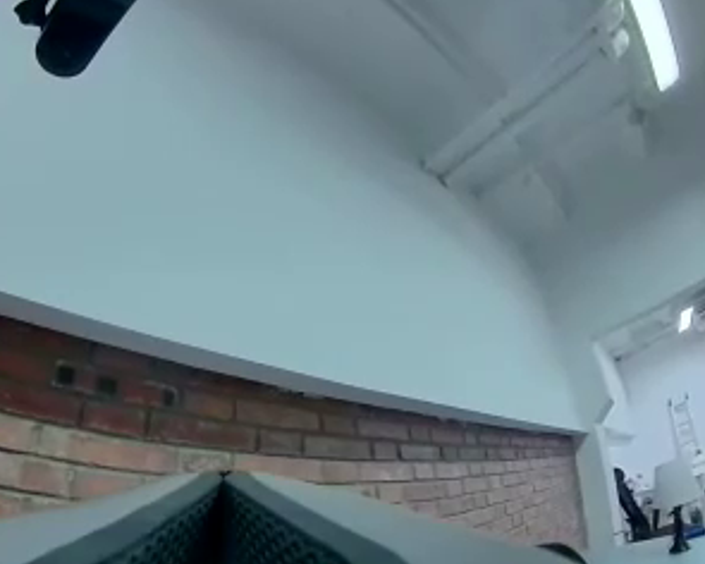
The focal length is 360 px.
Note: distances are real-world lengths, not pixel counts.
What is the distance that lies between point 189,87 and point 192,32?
407 mm

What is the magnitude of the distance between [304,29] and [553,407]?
7.665 ft

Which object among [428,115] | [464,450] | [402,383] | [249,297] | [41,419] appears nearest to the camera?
[41,419]

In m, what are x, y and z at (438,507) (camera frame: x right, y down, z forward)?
(0.303, 0.683, 1.053)

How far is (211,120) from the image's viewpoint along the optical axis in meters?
0.890

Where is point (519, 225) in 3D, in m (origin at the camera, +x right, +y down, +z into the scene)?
(1.383, -0.456, 3.062)

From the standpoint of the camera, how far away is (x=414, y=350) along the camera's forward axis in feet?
3.453

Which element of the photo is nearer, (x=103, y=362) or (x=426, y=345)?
(x=103, y=362)

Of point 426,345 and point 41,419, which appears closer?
point 41,419

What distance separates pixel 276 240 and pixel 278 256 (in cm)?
4.7

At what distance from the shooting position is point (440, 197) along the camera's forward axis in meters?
2.017

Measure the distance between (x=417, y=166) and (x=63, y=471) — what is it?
2.003 m

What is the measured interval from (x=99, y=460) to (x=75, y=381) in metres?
0.141

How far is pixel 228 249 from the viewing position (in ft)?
2.309

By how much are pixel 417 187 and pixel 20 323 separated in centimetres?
169.1

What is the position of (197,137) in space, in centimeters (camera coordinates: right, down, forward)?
(-36.5, -37.0, 81.3)

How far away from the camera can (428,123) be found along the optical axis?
7.247 feet

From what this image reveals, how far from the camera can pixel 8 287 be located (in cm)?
35.6

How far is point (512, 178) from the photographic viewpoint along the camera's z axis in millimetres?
2630

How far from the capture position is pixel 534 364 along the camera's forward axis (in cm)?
195.2

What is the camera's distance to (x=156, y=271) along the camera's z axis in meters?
0.554

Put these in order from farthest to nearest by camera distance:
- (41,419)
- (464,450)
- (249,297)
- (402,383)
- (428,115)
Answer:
(428,115) → (464,450) → (402,383) → (249,297) → (41,419)

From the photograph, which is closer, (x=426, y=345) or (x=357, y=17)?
(x=426, y=345)
